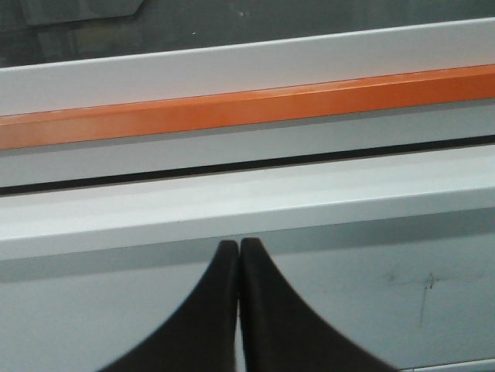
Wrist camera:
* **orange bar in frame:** yes
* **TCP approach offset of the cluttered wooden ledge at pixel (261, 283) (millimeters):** no cluttered wooden ledge visible
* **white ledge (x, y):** (233, 210)
